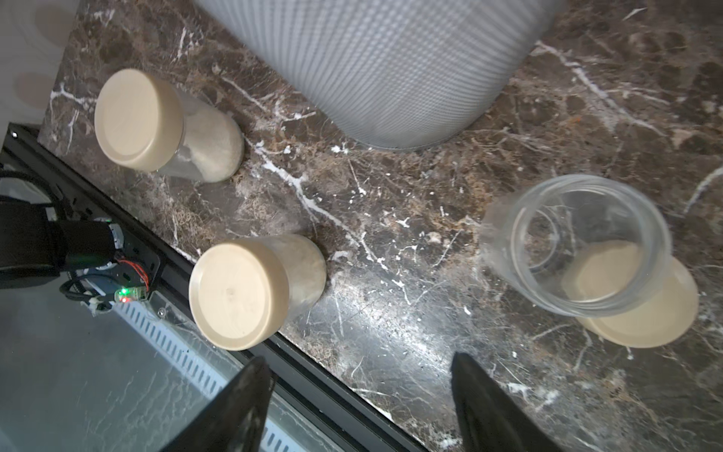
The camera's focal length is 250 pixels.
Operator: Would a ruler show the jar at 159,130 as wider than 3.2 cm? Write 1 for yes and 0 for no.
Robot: 1
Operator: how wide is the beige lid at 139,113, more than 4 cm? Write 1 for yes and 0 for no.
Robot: 1
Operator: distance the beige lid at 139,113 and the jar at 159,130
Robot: 2.4 cm
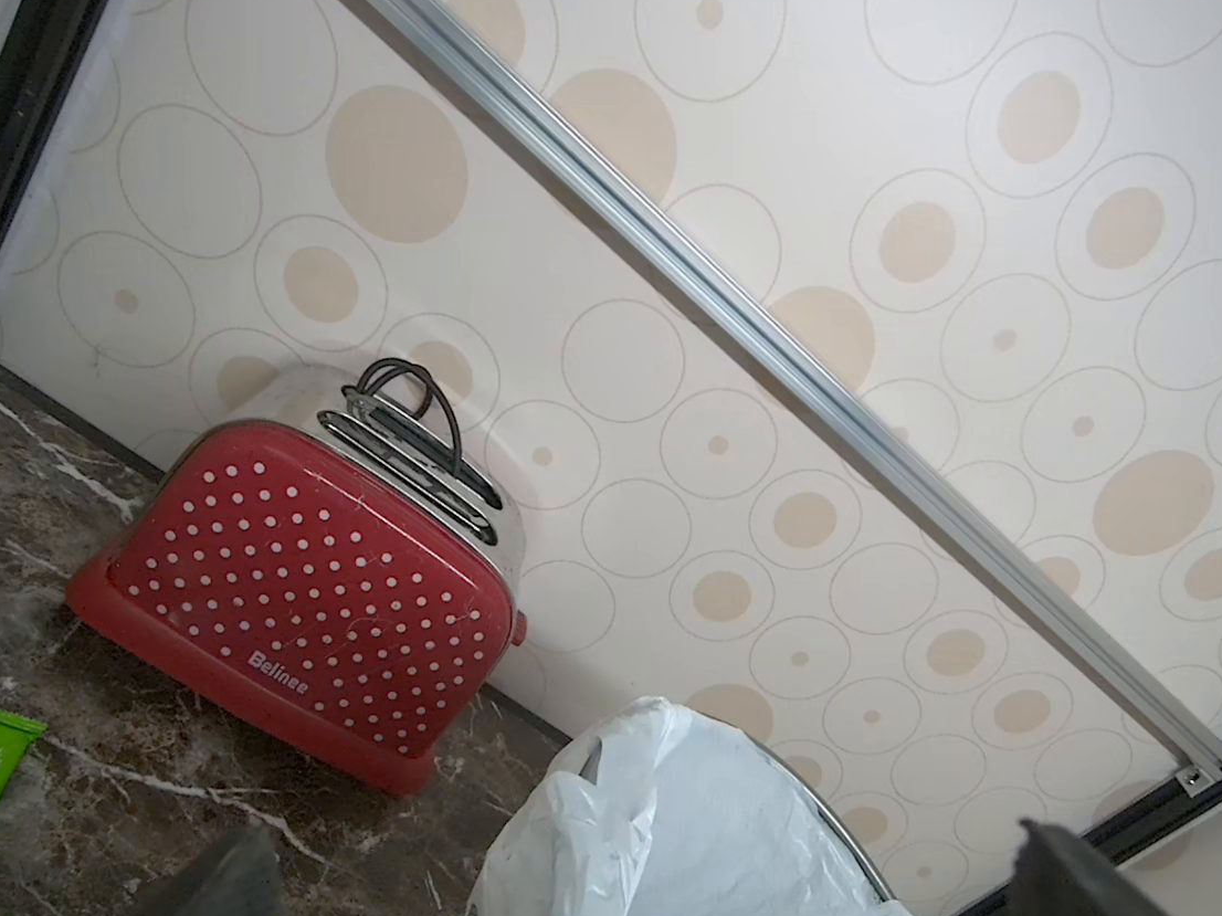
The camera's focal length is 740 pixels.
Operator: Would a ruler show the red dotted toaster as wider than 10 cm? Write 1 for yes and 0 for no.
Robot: 1
